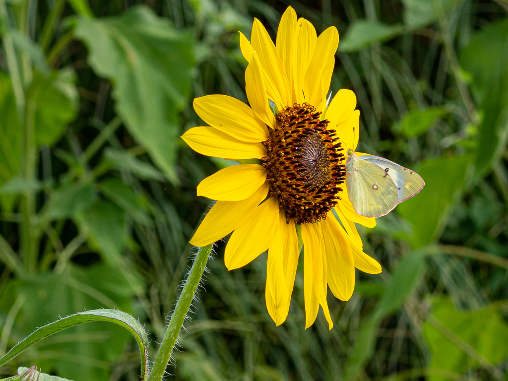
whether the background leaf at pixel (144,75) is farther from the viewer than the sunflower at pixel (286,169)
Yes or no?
yes
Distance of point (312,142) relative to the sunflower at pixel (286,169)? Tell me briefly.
The Euclidean distance from the sunflower at pixel (286,169) to point (312,142) measures 1.7cm.
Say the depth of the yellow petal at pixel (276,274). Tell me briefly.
From where the picture was taken, the yellow petal at pixel (276,274) is about 22.6cm away.
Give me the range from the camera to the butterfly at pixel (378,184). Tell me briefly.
The butterfly at pixel (378,184) sits 25.3cm from the camera.
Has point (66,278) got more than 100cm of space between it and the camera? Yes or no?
no
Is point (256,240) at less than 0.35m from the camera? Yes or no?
yes
